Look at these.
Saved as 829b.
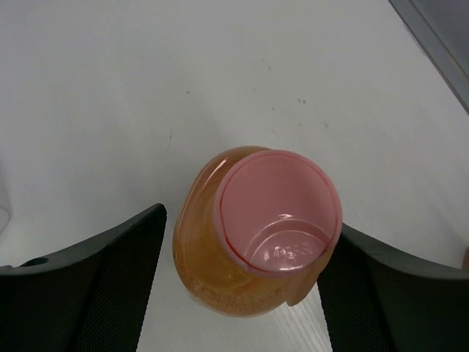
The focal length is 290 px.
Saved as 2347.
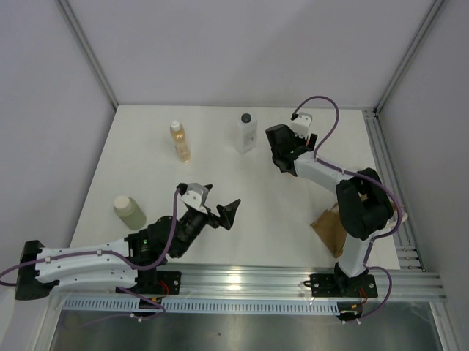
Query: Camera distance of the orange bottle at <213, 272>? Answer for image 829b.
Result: About 9.4 cm.
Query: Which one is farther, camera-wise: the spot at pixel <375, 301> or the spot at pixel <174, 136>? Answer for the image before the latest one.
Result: The spot at pixel <174, 136> is further away.
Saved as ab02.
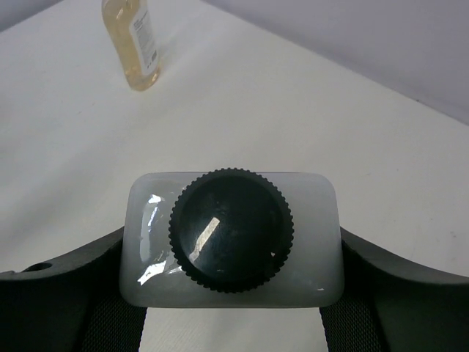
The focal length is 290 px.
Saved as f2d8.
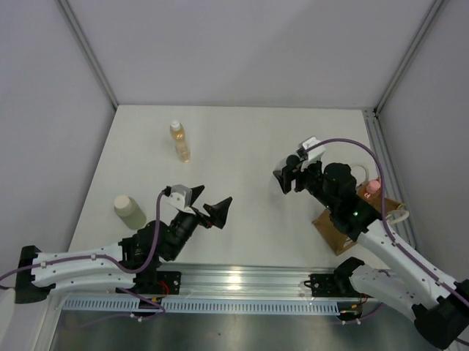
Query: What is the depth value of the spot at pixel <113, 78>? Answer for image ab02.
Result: That's 54.8 cm.
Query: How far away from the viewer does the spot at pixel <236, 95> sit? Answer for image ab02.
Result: Maybe 53.0 cm.
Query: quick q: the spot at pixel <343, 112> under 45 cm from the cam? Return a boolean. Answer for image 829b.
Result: True
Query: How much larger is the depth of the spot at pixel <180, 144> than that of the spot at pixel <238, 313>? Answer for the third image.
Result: by 12.2 cm
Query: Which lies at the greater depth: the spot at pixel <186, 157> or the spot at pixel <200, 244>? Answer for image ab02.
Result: The spot at pixel <186, 157>, by depth.
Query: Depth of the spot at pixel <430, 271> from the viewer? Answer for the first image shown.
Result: It's roughly 6.9 cm from the lens.
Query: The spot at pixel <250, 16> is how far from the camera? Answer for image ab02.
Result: 64.6 cm or so.
